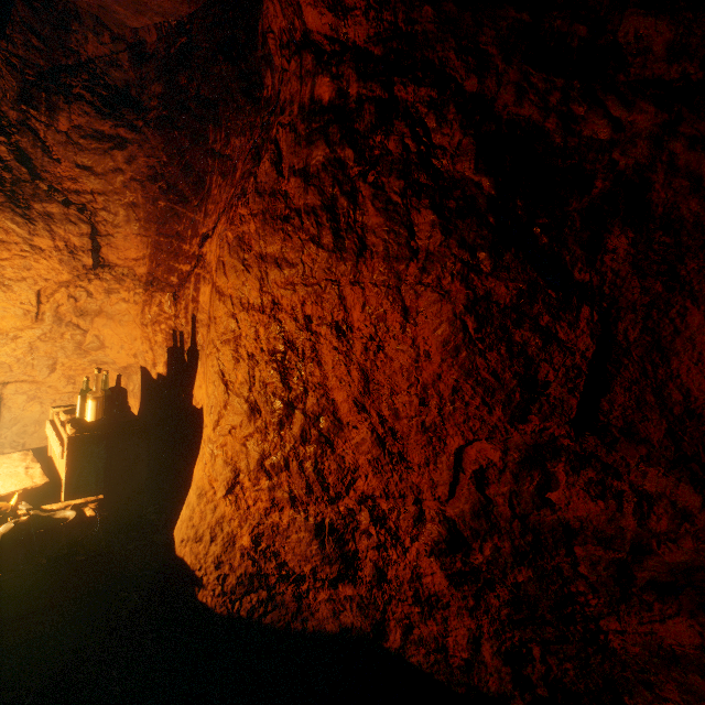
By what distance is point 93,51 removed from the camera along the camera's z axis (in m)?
3.36

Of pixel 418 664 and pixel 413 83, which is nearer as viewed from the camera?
pixel 413 83

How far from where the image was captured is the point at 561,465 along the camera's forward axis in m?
1.50

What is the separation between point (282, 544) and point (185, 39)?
4127mm

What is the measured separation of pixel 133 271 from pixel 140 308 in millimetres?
402

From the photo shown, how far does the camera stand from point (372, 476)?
204 cm

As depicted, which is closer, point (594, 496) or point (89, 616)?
point (594, 496)

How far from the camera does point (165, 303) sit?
3.47 metres

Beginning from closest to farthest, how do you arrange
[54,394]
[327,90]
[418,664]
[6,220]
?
[327,90]
[418,664]
[6,220]
[54,394]

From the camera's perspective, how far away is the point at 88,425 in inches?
113

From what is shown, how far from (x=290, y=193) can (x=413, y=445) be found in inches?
61.1

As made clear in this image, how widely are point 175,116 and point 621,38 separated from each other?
11.5ft

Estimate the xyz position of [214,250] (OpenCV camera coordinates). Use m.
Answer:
(-1.13, -0.83, 2.88)

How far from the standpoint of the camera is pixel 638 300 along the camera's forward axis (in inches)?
47.8

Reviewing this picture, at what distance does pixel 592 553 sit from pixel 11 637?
10.7 feet

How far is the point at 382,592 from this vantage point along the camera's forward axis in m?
2.05

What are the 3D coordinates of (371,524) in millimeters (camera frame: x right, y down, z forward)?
(113, 1013, 2072)

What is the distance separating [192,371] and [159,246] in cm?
129

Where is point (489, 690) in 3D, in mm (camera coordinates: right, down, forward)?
(703, 1729, 1806)

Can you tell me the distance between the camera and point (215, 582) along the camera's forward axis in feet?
7.52

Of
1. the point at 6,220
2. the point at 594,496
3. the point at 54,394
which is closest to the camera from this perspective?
the point at 594,496

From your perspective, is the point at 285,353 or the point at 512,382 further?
the point at 285,353

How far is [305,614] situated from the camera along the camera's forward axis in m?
2.21
